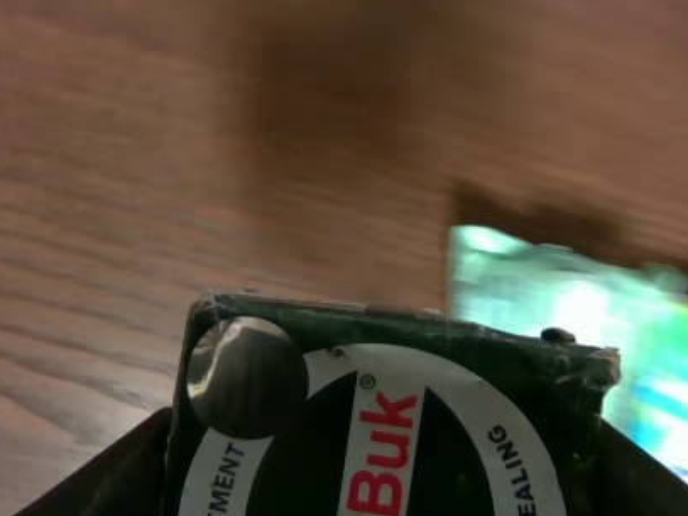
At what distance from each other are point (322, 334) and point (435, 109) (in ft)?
0.49

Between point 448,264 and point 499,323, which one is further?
point 448,264

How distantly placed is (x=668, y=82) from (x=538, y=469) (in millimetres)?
204

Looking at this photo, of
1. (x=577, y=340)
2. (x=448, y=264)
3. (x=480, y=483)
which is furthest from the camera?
(x=448, y=264)

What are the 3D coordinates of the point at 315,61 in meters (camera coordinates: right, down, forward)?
(-0.010, -0.071, 0.198)

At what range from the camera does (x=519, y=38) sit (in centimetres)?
20.7

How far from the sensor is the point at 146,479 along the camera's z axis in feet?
0.26

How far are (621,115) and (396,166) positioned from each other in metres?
0.10

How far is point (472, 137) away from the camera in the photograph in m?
0.21

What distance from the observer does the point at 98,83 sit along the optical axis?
19.0 cm

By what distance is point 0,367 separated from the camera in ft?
0.63

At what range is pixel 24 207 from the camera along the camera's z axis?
19.0 cm

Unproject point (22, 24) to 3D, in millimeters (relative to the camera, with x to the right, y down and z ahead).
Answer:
(-108, -79, 186)

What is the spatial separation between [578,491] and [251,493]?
4.4 centimetres

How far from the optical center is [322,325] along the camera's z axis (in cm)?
7.6

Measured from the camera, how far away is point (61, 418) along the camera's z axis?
19.7cm

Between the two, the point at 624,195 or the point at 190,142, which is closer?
the point at 190,142

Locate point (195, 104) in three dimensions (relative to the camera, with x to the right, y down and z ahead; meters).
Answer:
(-0.052, -0.054, 0.194)

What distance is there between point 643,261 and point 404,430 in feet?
0.61

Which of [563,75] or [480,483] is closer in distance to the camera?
[480,483]

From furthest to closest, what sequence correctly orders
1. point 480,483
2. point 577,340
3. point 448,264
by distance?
point 448,264, point 577,340, point 480,483

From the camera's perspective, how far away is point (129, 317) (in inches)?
7.76

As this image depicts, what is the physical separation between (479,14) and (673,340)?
13.9 centimetres
